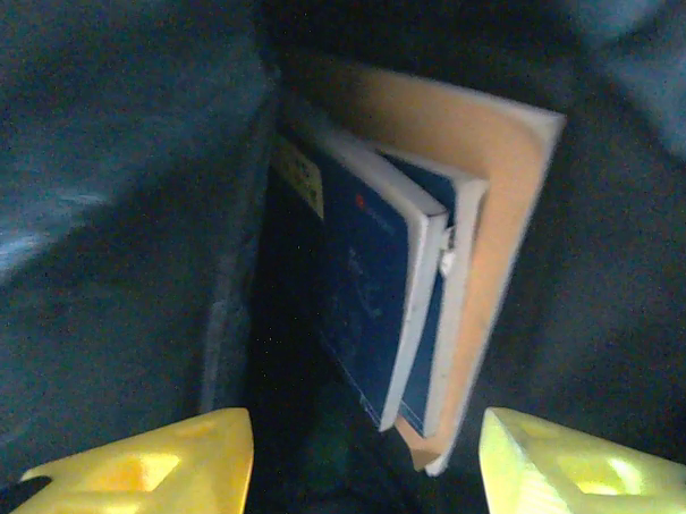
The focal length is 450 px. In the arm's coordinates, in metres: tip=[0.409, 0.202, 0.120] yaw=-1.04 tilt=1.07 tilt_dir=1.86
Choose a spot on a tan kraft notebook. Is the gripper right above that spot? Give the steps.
Tan kraft notebook: at (494, 138)
Where the gripper would land: (643, 339)
Gap right in the image ≈ -0.054 m
Gap up in the image ≈ 0.063 m
Image right, in the arm's axes = (cos(yaw), sin(yaw)) = (cos(-1.04), sin(-1.04)) = (0.506, -0.862)
Image up, in the arm's axes = (-sin(yaw), cos(yaw)) = (0.862, 0.506)
Move = gap right × image right + gap up × image up = -0.054 × (0.506, -0.862) + 0.063 × (0.862, 0.506) = (0.027, 0.078) m
New position = tip + move = (0.409, 0.202) + (0.027, 0.078) = (0.436, 0.280) m
Distance to move = √(0.027² + 0.078²) = 0.083 m
Lined up (within 0.02 m)? 0.083 ≥ 0.02, so no
